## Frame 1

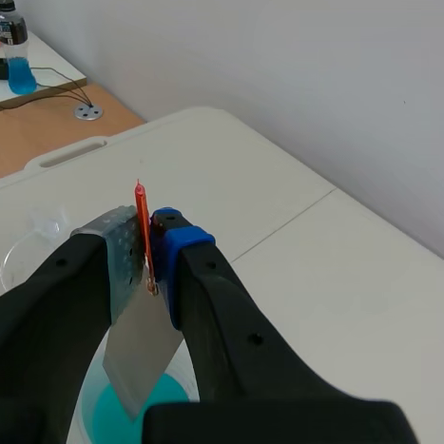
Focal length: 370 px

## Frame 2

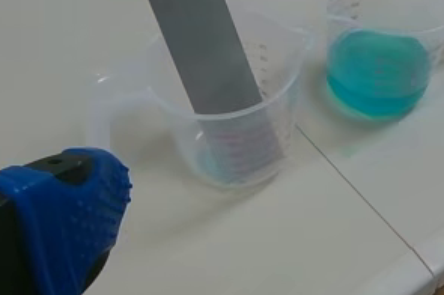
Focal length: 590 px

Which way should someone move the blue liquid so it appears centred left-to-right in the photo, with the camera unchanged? left
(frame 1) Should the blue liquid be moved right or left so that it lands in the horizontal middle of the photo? right
